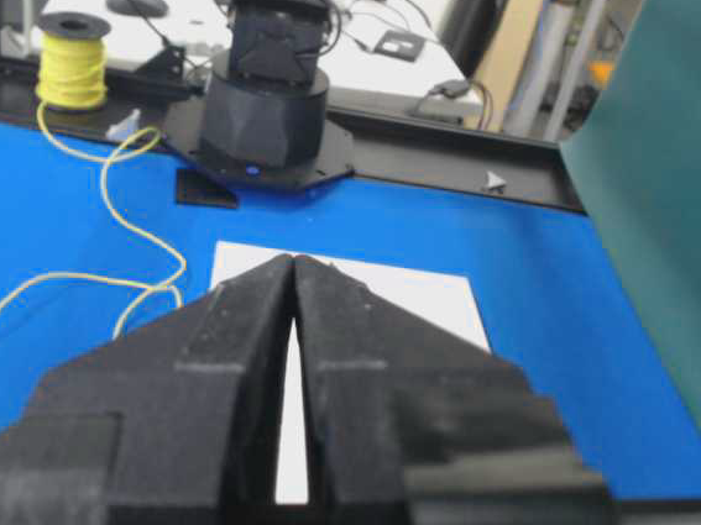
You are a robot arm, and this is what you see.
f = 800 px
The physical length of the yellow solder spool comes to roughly 10 centimeters.
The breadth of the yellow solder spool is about 6 centimeters.
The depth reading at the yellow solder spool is 78 centimeters.
